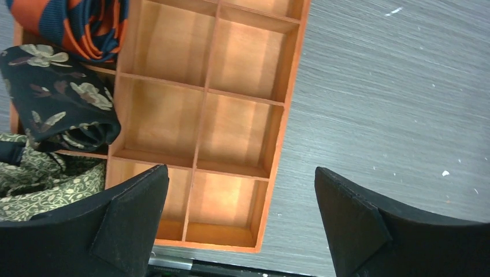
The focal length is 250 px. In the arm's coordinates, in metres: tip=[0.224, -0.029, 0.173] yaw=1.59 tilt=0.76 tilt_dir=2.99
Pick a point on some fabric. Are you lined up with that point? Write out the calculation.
Fabric: pixel (58, 92)
Where the gripper would land if it went straight down: (222, 138)
Offset right in the picture ≈ -0.129 m
Offset up in the picture ≈ 0.049 m
Picture right, in the arm's axes = (cos(yaw), sin(yaw)) = (cos(1.59), sin(1.59)) = (-0.019, 1.000)
Picture up, in the arm's axes = (-sin(yaw), cos(yaw)) = (-1.000, -0.019)
Move = offset right × picture right + offset up × picture up = -0.129 × (-0.019, 1.000) + 0.049 × (-1.000, -0.019) = (-0.047, -0.130) m
Goal = tip + move = (0.224, -0.029) + (-0.047, -0.130) = (0.177, -0.159) m
Length of the move = √((-0.047)² + (-0.130)²) = 0.138 m
Lined up (within 0.02 m)? 0.138 ≥ 0.02, so no
